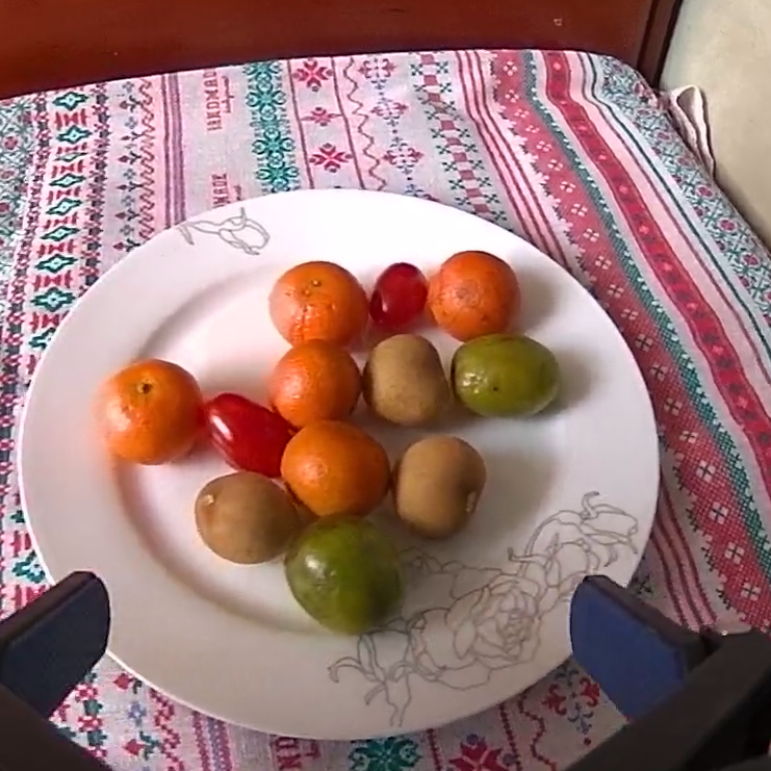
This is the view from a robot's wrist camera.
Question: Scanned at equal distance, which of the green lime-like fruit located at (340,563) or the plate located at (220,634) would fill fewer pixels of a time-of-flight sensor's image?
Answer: The green lime-like fruit.

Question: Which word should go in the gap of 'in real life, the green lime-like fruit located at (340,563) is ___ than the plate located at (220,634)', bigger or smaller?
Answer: Smaller.

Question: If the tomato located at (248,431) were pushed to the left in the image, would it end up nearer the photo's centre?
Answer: No.

